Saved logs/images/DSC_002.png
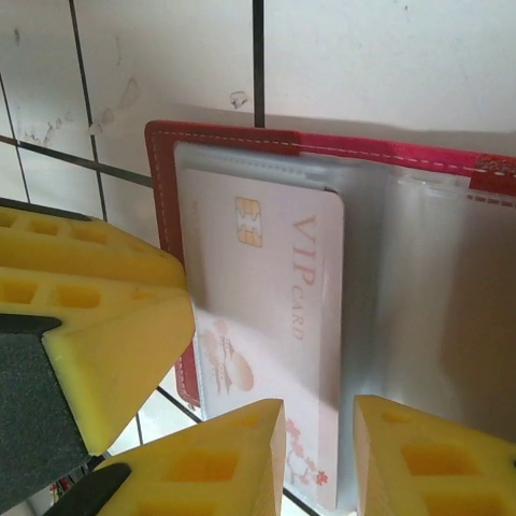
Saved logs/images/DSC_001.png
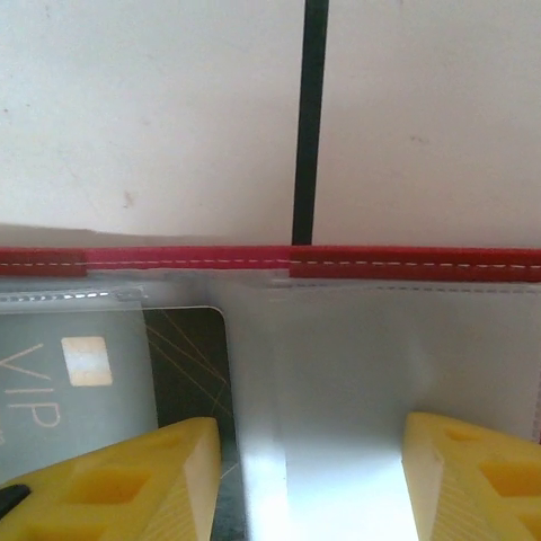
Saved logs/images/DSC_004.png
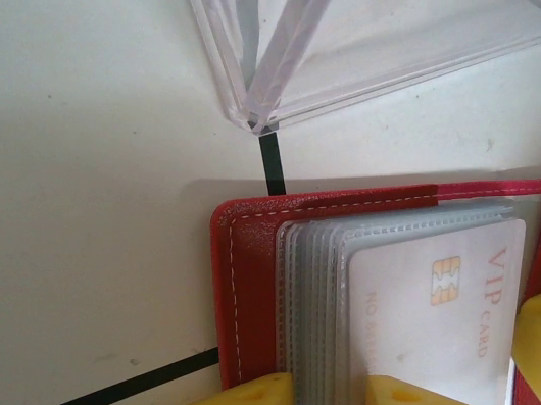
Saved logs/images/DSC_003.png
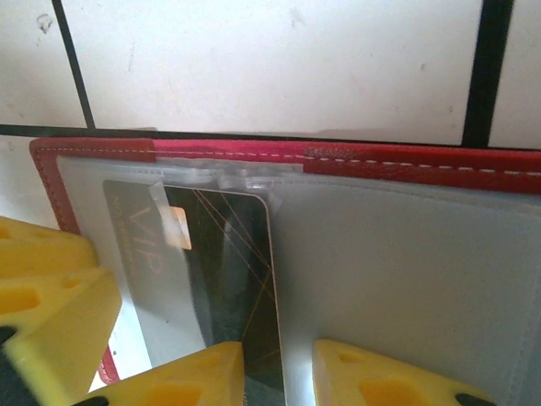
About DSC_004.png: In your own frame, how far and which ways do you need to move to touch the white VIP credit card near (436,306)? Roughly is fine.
Move the gripper 1 inch right, 1 inch up and 0 inches forward.
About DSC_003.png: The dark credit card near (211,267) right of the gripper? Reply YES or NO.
NO
